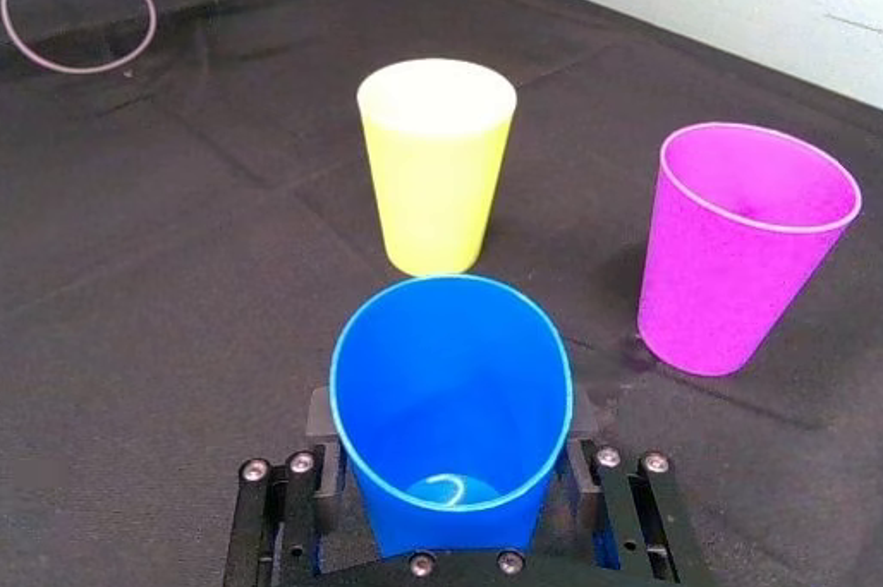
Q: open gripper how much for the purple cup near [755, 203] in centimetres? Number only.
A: 5.7
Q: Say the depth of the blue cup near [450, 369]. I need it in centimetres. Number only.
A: 18.8
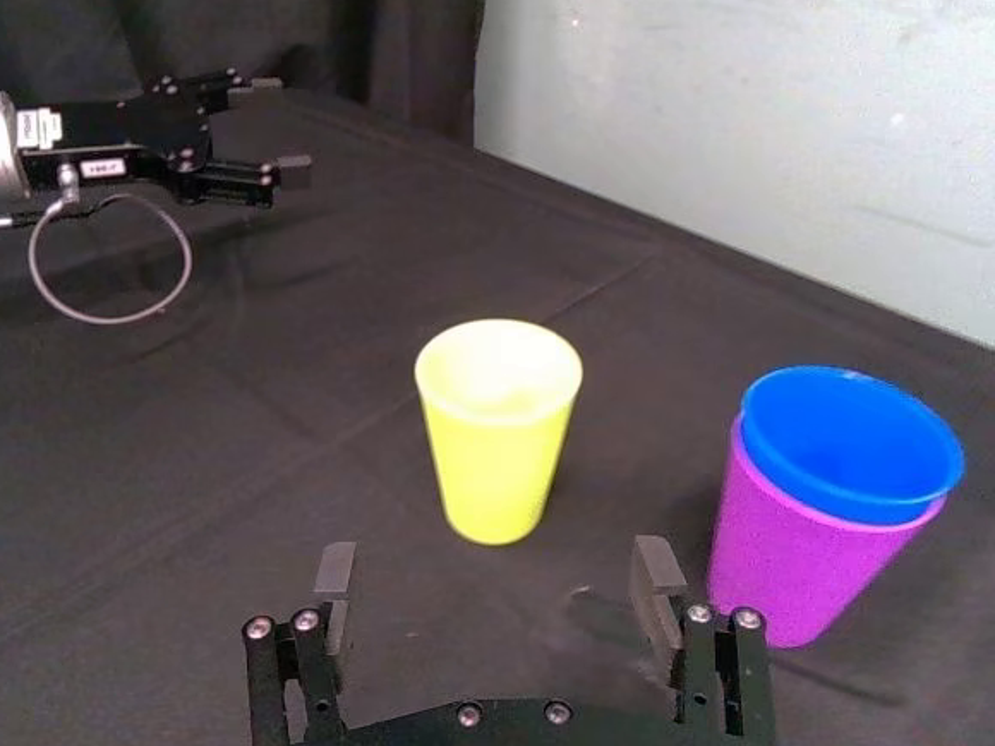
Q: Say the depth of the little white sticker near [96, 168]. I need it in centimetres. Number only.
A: 36.5
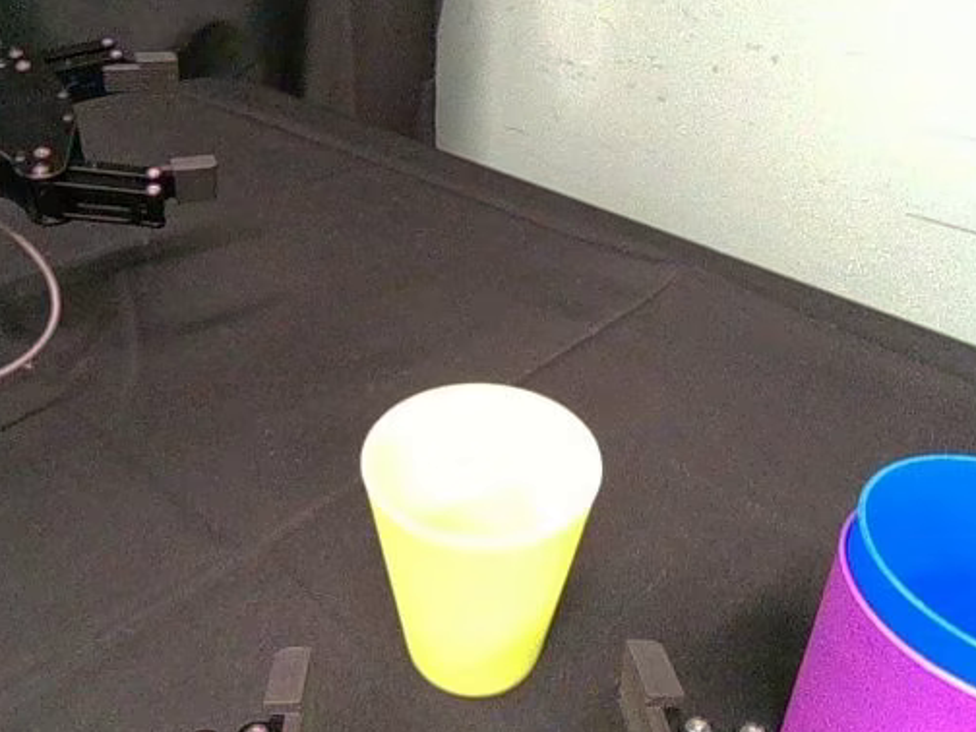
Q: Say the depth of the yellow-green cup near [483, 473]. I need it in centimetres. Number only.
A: 22.9
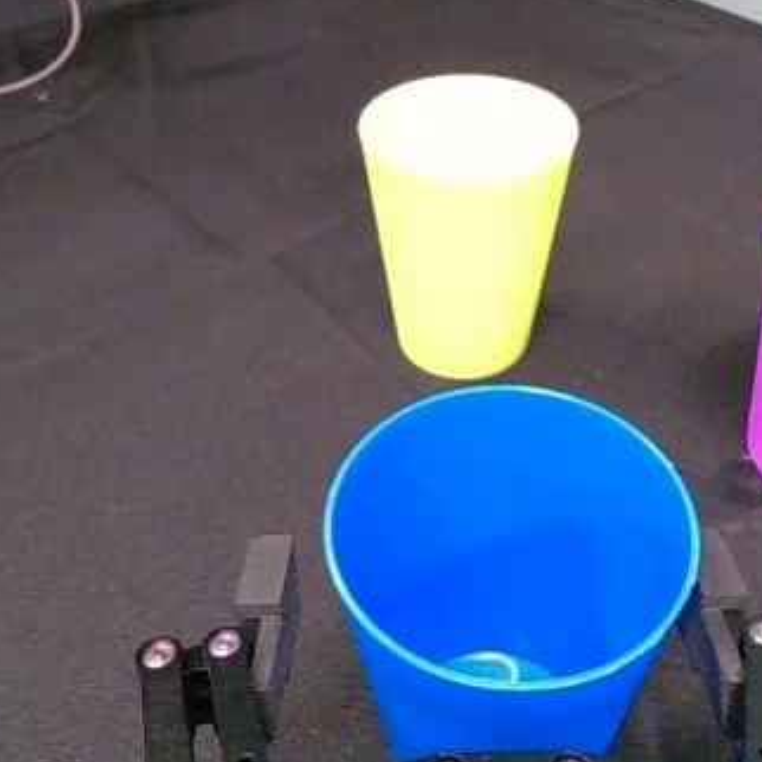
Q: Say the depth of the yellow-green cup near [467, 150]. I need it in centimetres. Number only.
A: 29.4
